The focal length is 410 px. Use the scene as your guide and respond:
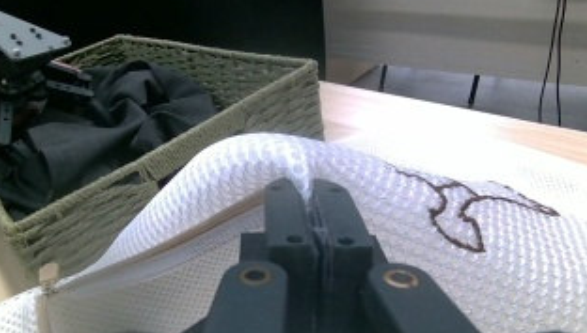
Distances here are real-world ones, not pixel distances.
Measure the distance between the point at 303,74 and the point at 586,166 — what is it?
0.25 meters

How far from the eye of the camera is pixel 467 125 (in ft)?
1.53

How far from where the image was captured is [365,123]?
50.4 cm

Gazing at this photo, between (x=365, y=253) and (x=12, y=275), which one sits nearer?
(x=365, y=253)

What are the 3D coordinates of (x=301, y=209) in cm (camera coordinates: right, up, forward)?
(0.2, -1.0, 9.3)

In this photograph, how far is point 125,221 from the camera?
25.3 centimetres

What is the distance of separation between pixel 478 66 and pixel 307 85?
4.772 feet

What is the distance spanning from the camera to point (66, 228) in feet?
0.75

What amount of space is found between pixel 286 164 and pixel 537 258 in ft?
0.28

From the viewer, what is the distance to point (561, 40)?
139.6 cm

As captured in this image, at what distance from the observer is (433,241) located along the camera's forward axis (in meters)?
0.14

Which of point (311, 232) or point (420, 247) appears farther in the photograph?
point (420, 247)

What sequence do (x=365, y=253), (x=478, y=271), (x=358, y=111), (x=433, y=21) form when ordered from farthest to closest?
(x=433, y=21)
(x=358, y=111)
(x=478, y=271)
(x=365, y=253)

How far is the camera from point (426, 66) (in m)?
1.74

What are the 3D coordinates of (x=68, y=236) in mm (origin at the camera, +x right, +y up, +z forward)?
(-133, -41, 230)

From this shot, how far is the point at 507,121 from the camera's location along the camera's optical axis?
46.1 cm

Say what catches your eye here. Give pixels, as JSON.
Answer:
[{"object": "white mesh laundry bag", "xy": [471, 273]}]

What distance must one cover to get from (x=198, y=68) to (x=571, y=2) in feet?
4.40
